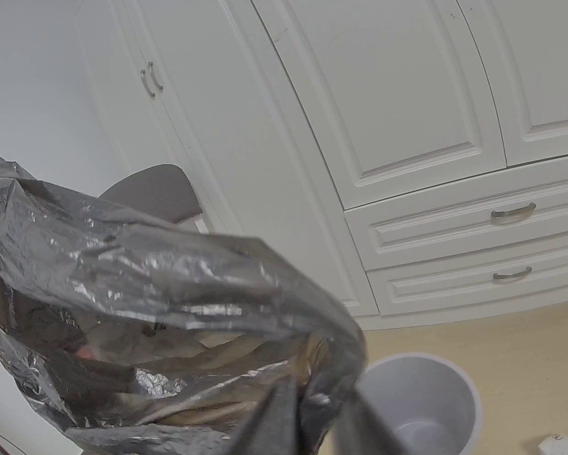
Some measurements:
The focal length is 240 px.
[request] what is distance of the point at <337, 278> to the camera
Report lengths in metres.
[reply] 0.692 m
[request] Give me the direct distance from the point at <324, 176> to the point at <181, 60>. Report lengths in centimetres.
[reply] 53.7 cm
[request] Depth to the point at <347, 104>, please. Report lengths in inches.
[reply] 19.0 in
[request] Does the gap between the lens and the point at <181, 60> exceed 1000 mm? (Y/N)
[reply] N
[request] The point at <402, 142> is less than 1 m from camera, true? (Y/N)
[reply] Y
